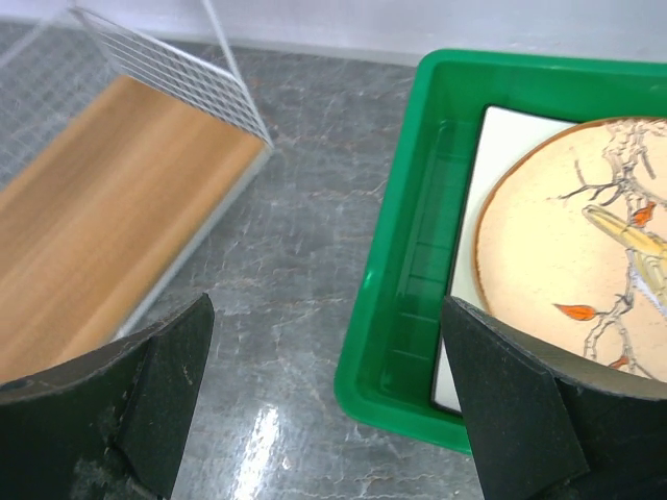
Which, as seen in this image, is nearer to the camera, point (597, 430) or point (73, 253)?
point (597, 430)

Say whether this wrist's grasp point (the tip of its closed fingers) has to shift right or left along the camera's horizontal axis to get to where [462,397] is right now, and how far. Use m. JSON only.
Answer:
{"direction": "right", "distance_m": 0.043}

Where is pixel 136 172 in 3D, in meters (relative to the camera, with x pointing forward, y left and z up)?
(0.352, 0.171, 0.068)

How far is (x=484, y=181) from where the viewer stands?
0.279m

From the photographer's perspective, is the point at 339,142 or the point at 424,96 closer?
the point at 424,96

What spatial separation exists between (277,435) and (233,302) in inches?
3.89

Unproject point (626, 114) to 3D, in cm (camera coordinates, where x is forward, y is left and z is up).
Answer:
(26.9, -19.7, 9.2)

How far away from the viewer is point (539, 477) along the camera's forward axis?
0.081 metres

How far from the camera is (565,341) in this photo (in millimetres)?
232

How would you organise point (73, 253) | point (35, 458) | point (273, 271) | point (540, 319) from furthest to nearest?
point (73, 253) > point (273, 271) > point (540, 319) > point (35, 458)

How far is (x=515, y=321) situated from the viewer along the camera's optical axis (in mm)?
237

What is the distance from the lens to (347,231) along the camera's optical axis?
309mm

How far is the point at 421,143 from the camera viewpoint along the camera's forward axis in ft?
0.896

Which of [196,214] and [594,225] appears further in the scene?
[196,214]

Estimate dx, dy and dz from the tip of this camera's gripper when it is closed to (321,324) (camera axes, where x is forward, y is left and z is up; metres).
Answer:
(0.137, 0.005, -0.031)

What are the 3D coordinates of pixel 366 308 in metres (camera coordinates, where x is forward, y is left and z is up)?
(0.222, -0.019, -0.032)

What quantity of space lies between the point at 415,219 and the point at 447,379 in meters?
0.111

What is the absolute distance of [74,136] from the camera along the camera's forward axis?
38.2 cm

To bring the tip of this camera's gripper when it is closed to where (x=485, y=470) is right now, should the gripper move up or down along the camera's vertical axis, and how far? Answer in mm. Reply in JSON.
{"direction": "down", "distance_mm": 39}

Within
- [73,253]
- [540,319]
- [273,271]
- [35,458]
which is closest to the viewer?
[35,458]

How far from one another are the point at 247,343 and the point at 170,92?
24.4 centimetres

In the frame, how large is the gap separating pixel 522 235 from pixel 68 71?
48.5 cm

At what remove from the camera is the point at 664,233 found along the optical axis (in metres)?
0.245

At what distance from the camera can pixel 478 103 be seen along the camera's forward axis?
0.299m

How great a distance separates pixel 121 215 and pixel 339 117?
201 mm

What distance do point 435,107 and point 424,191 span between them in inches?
2.37

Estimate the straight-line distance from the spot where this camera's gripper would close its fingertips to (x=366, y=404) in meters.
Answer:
0.081
